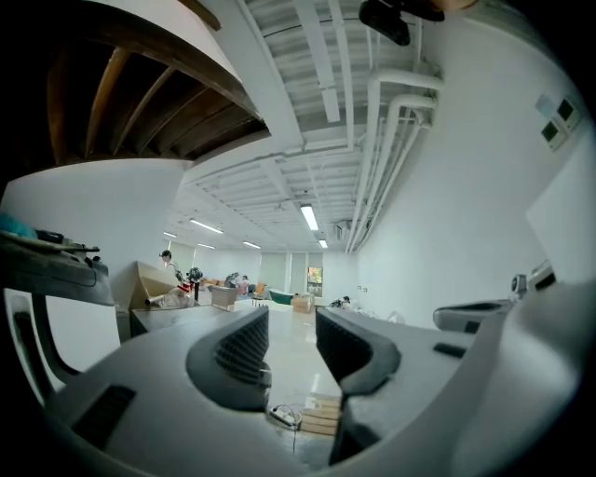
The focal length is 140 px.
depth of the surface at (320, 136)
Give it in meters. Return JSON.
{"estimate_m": 1.13}
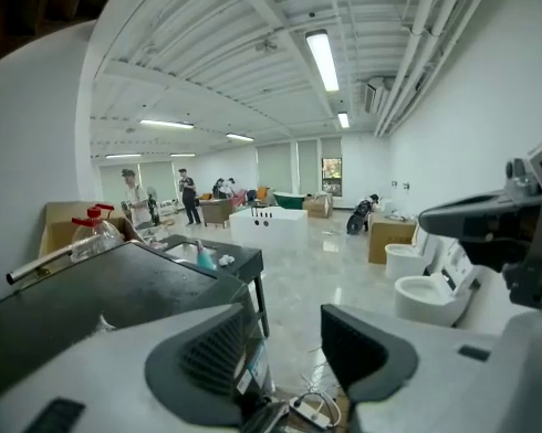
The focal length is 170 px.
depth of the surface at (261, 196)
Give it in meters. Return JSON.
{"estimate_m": 5.37}
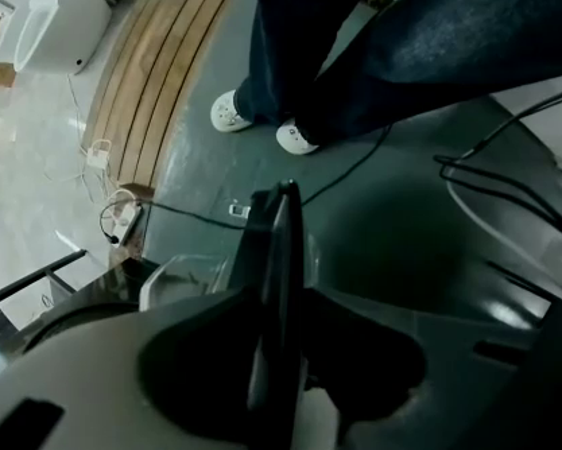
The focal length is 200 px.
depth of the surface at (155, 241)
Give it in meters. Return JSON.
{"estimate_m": 0.70}
